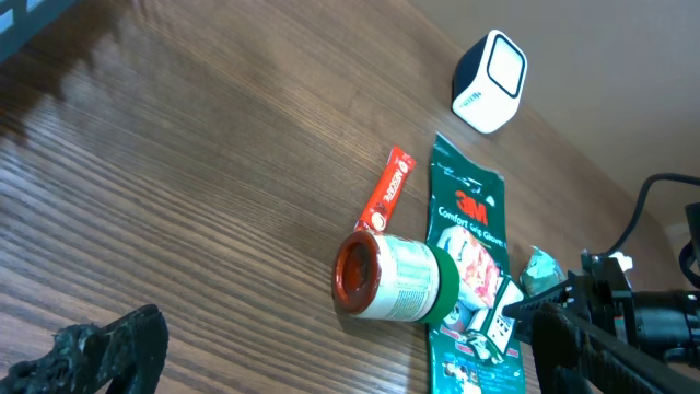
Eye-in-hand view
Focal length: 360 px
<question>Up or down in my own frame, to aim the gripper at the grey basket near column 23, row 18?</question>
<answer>Up.</answer>
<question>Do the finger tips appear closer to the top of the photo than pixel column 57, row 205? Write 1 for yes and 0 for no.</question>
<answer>0.</answer>
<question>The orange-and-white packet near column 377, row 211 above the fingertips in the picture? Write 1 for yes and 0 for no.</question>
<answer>1.</answer>
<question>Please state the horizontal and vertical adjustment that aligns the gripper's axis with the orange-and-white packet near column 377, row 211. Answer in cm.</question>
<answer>2.6 centimetres to the right, then 9.1 centimetres down.</answer>
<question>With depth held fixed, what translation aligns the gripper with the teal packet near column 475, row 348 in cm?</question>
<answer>12.1 centimetres to the right, then 21.2 centimetres down.</answer>
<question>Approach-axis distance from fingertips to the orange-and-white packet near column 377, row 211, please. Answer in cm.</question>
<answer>23.2 centimetres.</answer>
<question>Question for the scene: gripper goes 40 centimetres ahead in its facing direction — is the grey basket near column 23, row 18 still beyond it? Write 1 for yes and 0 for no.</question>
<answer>0</answer>
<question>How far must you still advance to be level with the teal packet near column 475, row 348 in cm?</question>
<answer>17.5 centimetres.</answer>
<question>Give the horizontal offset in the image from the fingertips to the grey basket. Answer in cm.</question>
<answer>20.5 centimetres to the left.</answer>
